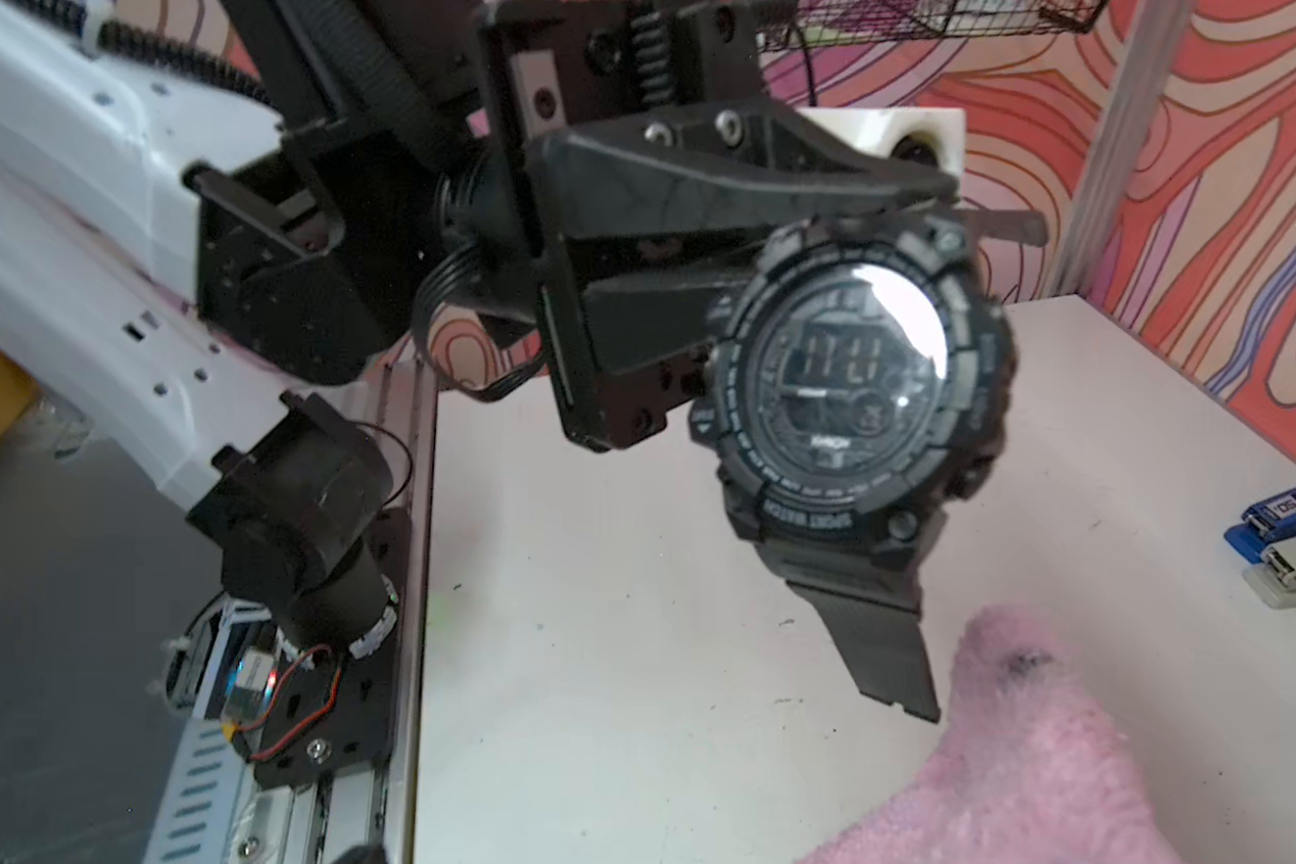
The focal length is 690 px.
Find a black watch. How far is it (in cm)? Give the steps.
Location: (862, 368)
Edges: (689, 423), (985, 477)
Apparent size = √((985 - 689)² + (477 - 423)²) = 301 px
Physical size ≈ 5.2 cm
Depth = focal length × physical size / apparent size = 690 × 5.2 / 301 = 11.9 cm
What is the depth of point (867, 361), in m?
0.113
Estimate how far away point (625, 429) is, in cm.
18.7
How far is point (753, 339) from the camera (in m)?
0.123
